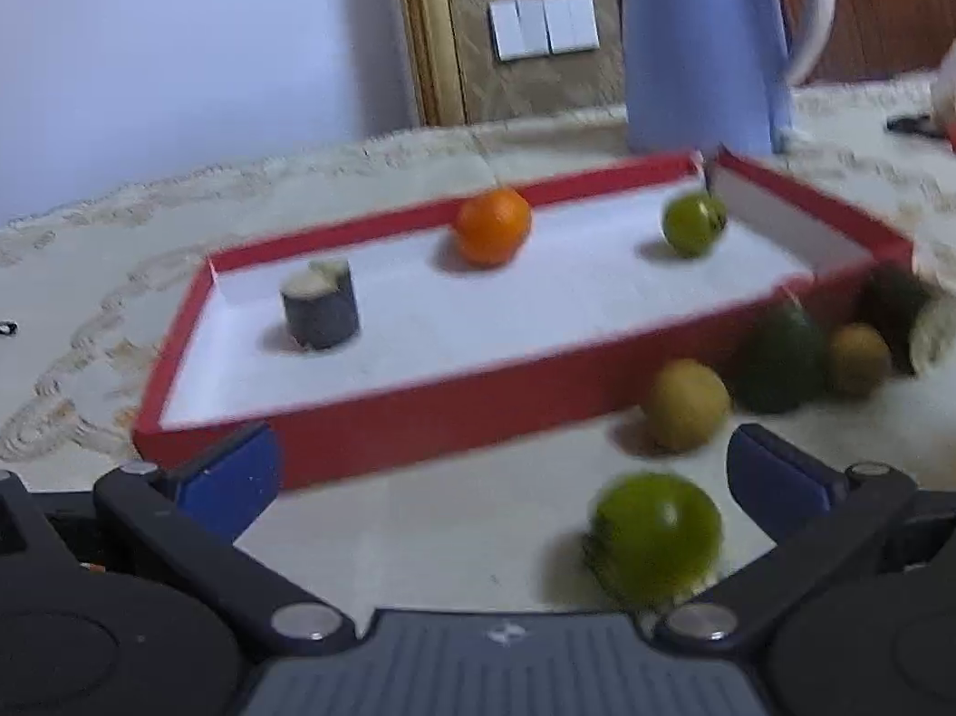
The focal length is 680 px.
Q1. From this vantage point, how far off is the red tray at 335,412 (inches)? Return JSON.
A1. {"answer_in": 8.0}

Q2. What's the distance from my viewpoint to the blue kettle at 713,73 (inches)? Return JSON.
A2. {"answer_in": 19.9}

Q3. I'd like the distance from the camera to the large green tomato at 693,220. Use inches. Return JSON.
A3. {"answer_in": 13.4}

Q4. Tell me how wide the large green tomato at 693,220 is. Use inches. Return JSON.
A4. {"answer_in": 1.4}

